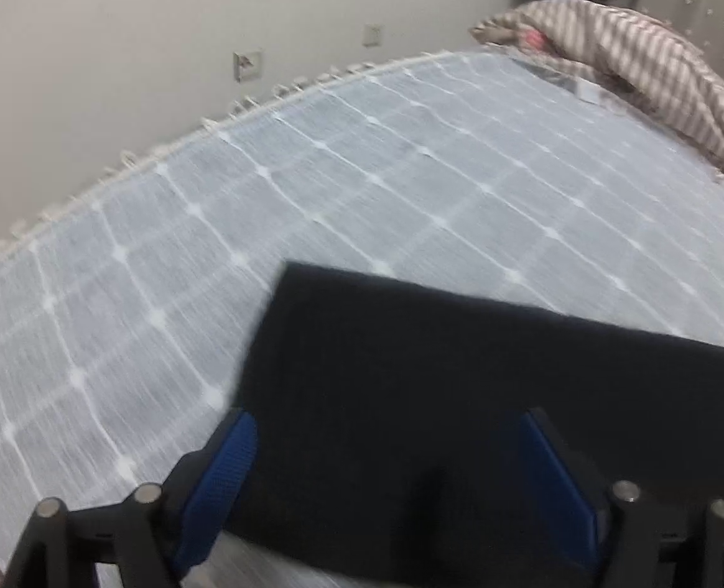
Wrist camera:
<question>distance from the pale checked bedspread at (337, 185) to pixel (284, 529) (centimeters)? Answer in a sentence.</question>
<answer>distance from the pale checked bedspread at (337, 185) to pixel (284, 529) is roughly 25.4 cm</answer>
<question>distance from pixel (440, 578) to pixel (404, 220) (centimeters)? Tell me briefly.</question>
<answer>distance from pixel (440, 578) to pixel (404, 220) is roughly 24.0 cm</answer>
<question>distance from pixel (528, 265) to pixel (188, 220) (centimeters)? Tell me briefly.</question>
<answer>distance from pixel (528, 265) to pixel (188, 220) is roughly 26.6 cm</answer>
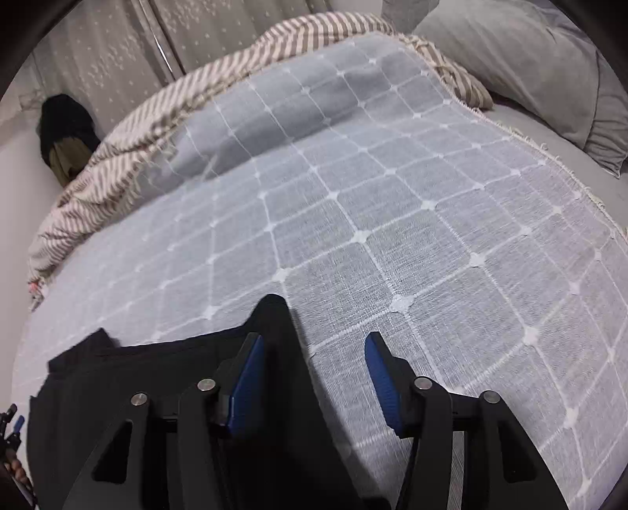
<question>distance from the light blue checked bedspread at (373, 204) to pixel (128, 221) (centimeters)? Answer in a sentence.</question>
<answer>distance from the light blue checked bedspread at (373, 204) to pixel (128, 221) is roughly 50.4 cm</answer>
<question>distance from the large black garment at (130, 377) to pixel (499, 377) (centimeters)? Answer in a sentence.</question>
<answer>distance from the large black garment at (130, 377) to pixel (499, 377) is roughly 25.9 cm</answer>
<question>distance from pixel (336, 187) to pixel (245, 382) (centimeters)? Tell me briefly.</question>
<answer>distance from pixel (336, 187) to pixel (245, 382) is roughly 21.4 cm</answer>
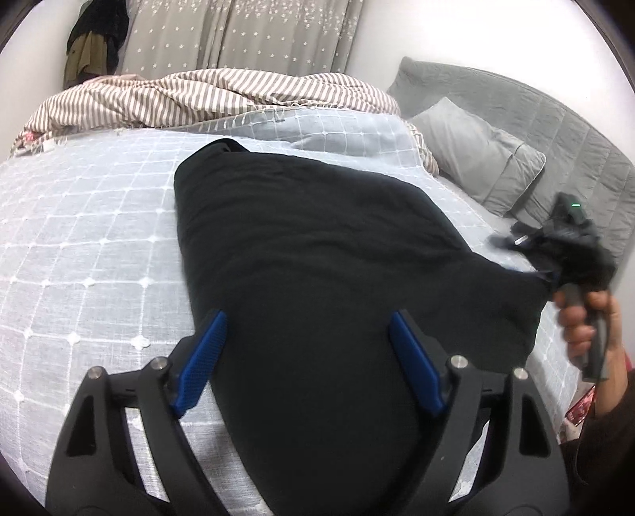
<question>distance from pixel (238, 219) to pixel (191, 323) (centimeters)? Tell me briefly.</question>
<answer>distance from pixel (238, 219) to pixel (191, 323) is roughly 9.6 cm</answer>
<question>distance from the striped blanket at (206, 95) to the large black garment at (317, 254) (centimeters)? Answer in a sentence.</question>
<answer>distance from the striped blanket at (206, 95) to the large black garment at (317, 254) is roughly 67.7 cm</answer>
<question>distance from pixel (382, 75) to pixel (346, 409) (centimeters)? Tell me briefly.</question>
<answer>distance from pixel (382, 75) to pixel (346, 409) is roughly 208.6 cm</answer>
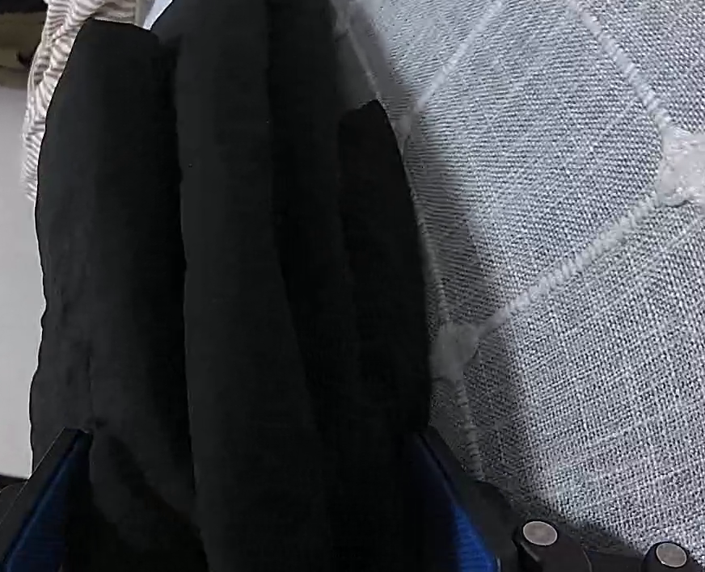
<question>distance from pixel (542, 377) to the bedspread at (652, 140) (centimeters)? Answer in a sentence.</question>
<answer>distance from pixel (542, 377) to the bedspread at (652, 140) is roughly 5.4 cm</answer>
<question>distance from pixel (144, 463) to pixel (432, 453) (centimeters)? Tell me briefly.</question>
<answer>distance from pixel (144, 463) to pixel (432, 453) is roughly 6.2 cm</answer>
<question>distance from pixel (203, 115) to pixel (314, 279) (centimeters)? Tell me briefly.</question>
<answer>distance from pixel (203, 115) to pixel (314, 279) is roughly 4.7 cm</answer>
